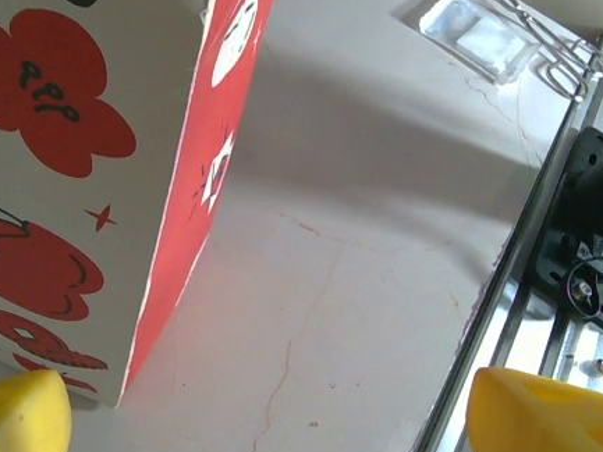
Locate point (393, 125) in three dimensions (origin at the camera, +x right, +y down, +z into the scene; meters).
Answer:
(0.072, -0.079, 0.433)

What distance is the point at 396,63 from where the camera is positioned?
47.7cm

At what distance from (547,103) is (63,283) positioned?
0.482 metres

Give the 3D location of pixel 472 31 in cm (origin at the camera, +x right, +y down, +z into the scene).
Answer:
(16.8, -19.2, 54.0)

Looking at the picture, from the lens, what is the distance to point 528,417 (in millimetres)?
78

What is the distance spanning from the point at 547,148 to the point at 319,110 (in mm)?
210

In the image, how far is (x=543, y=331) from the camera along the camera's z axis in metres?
0.378

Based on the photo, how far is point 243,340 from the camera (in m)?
0.303

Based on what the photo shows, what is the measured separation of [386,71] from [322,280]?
0.711ft

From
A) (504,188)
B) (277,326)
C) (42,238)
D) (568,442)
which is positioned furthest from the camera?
(504,188)

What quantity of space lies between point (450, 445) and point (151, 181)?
0.854ft

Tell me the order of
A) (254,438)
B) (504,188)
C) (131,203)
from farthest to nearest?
1. (504,188)
2. (254,438)
3. (131,203)

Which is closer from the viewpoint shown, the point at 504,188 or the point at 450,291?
the point at 450,291

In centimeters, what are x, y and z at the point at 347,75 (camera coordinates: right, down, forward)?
(3.7, -12.4, 44.8)

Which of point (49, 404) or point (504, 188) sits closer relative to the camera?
point (49, 404)

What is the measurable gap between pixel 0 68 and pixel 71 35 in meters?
0.021

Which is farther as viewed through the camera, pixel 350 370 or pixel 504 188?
pixel 504 188

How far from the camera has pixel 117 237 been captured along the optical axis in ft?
0.461

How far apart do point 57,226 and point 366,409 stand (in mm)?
217

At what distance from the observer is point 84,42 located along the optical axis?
0.091m

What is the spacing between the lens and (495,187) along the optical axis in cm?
43.4

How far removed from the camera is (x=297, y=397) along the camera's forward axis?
298 mm

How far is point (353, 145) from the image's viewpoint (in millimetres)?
408
